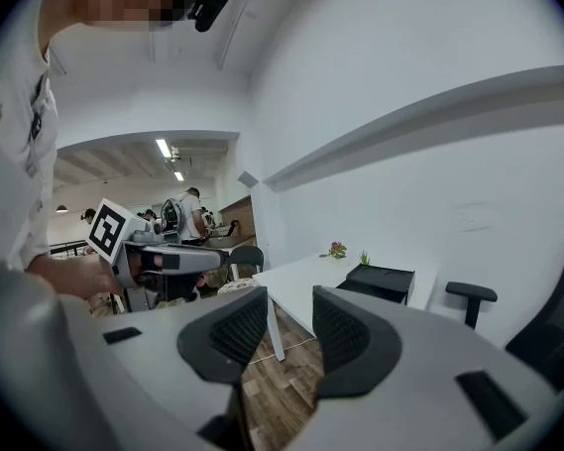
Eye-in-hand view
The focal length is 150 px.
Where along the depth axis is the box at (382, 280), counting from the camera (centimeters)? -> approx. 47.8 centimeters
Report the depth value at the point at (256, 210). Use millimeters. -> approx. 1857 millimeters
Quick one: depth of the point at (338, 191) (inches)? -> approx. 36.6 inches
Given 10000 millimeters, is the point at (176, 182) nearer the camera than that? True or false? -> true
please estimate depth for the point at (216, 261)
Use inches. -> approx. 7.4 inches
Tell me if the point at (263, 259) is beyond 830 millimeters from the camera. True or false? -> true
